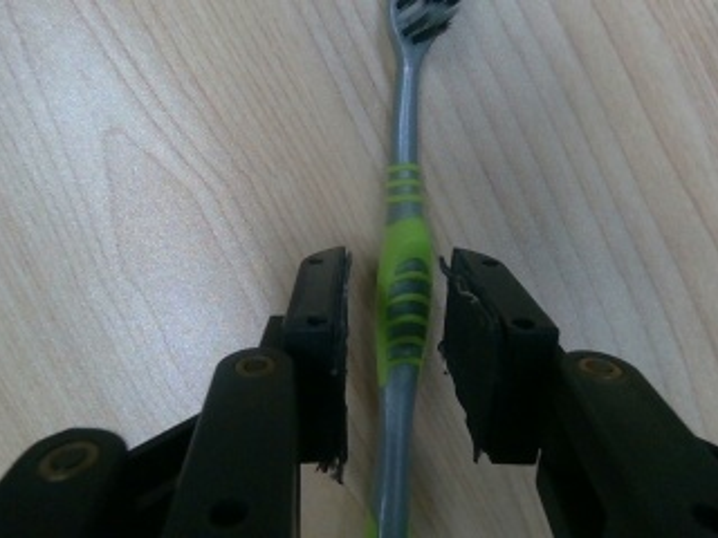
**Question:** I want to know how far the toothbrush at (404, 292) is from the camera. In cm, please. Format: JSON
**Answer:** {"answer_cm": 8.9}

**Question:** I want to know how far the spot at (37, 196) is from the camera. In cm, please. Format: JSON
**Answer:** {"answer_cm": 10.8}

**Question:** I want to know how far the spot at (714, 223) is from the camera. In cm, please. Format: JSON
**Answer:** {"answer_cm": 12.6}

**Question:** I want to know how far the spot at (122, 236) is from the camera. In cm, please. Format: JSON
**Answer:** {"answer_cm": 11.1}

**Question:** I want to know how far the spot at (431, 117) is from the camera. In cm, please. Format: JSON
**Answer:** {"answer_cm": 11.6}

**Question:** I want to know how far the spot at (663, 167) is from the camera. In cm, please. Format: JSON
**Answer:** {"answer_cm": 12.4}

